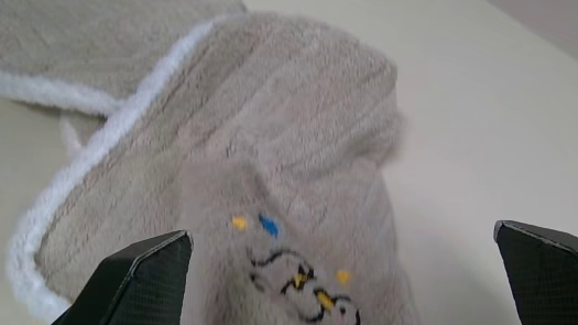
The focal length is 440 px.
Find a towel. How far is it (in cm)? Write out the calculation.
Pixel: (249, 138)
Endpoints: (12, 243), (389, 204)
Apparent size = sqrt((389 - 12)^2 + (243 - 204)^2) = 379 px
Physical size: about 14.5 cm
Depth = focal length * physical size / apparent size = 440 * 14.5 / 379 = 16.8 cm
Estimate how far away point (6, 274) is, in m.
0.141
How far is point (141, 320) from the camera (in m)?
0.073
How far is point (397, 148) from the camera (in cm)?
21.5
